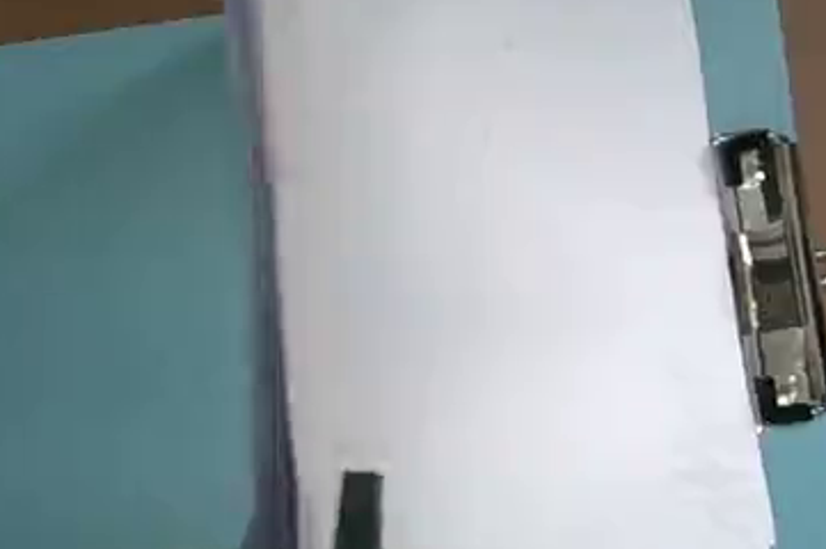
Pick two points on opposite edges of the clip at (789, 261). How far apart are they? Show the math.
True size: about 9.5 cm
Endpoints: (770, 131), (812, 418)
Apparent size = sqrt((812 - 770)^2 + (418 - 131)^2) = 290 px
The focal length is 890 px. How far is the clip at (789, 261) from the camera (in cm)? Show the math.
Depth = focal length * true size / apparent size = 890 * 9.5 / 290 = 29.2 cm
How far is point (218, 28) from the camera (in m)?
0.282
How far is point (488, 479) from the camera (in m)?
0.284
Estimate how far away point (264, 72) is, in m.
0.231
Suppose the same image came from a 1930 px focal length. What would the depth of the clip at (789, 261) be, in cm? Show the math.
Depth = focal length * true size / apparent size = 1930 * 9.5 / 290 = 63.2 cm
